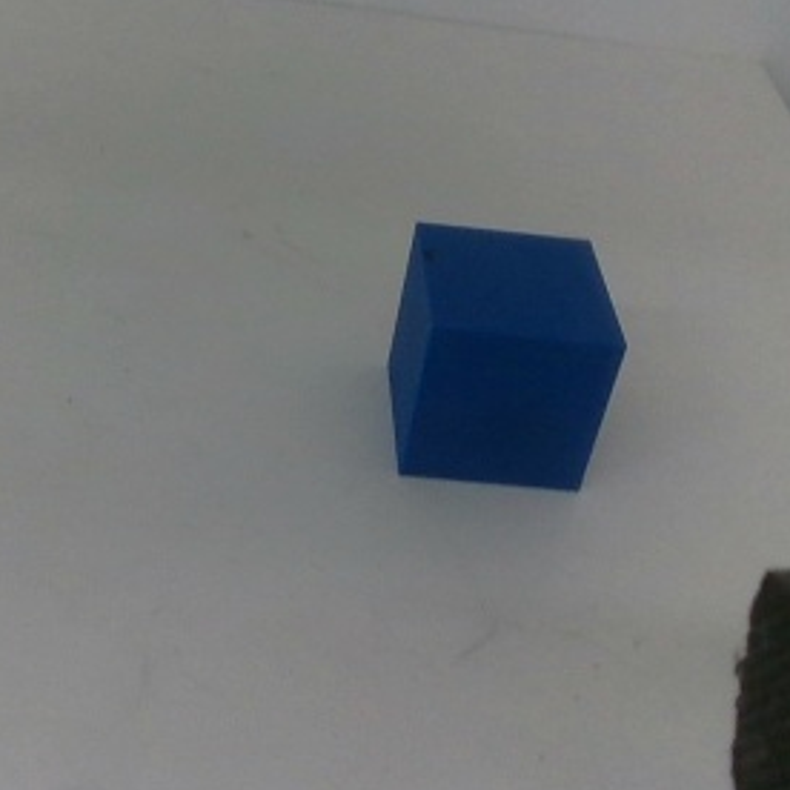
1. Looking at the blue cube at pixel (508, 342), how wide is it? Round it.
about 6 centimetres
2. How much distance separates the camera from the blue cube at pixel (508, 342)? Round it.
about 33 centimetres
